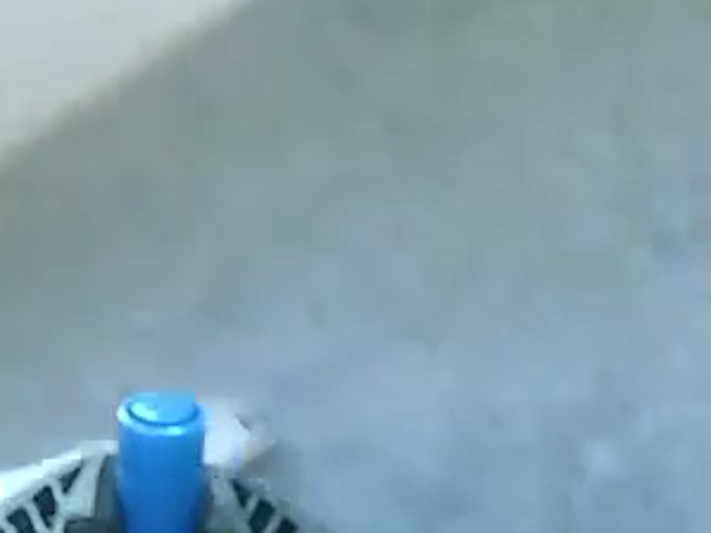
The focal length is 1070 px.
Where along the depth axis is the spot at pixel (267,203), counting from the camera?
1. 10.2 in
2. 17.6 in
2. 17.6 in
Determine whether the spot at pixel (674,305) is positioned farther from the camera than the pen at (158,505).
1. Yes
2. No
1. Yes
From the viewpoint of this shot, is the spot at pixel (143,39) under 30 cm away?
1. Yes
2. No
2. No
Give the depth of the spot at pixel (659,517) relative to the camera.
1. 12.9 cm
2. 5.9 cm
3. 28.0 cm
3. 28.0 cm
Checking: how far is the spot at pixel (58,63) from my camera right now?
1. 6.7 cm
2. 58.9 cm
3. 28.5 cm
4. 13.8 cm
2. 58.9 cm
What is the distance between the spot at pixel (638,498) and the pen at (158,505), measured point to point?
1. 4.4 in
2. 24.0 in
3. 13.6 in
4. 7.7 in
4. 7.7 in
